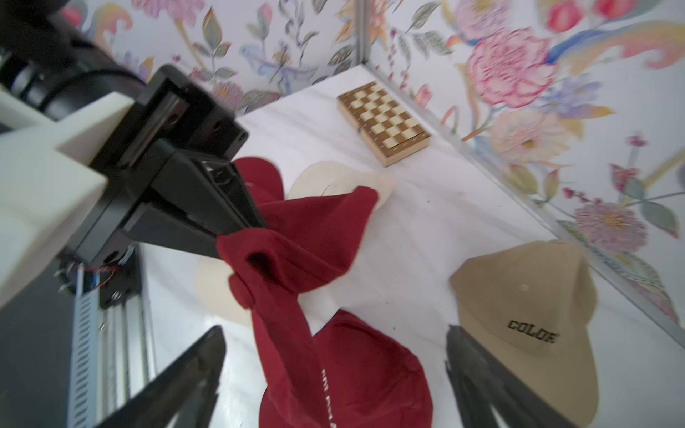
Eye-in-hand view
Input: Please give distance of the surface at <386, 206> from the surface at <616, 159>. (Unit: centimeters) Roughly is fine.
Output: 36
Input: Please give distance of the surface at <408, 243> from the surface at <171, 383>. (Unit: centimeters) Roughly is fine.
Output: 43
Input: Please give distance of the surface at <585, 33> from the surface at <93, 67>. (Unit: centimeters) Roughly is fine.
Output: 54
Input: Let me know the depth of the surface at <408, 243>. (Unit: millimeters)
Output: 451
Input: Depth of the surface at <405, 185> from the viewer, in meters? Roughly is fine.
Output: 0.52
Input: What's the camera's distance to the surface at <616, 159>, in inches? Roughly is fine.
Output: 14
